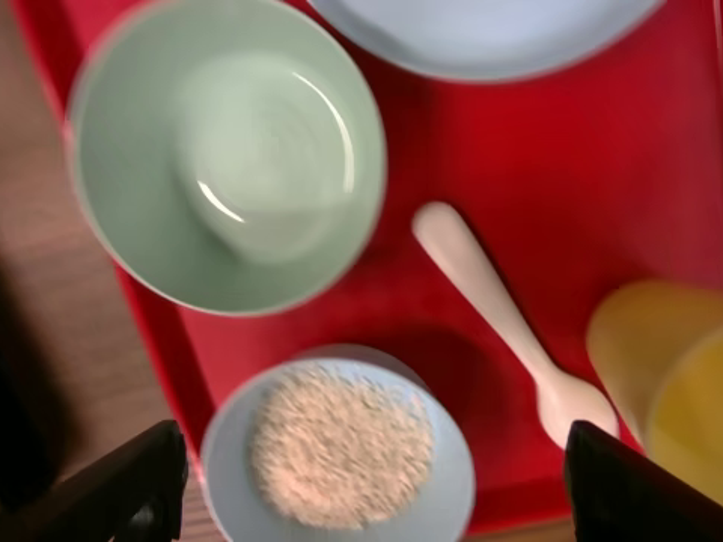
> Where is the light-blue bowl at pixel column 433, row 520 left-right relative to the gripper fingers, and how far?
2.6 cm to the right
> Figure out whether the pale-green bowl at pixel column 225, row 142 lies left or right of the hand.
Left
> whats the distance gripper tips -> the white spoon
Around 17.5 cm
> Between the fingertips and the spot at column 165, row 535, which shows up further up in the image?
The fingertips
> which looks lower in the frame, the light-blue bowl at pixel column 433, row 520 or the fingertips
The light-blue bowl at pixel column 433, row 520
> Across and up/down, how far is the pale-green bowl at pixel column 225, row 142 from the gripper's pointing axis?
7.0 cm to the left and 2.8 cm up
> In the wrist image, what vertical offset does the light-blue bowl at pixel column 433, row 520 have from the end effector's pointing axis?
12.9 cm down
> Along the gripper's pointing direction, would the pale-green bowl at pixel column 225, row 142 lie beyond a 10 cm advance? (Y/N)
Y
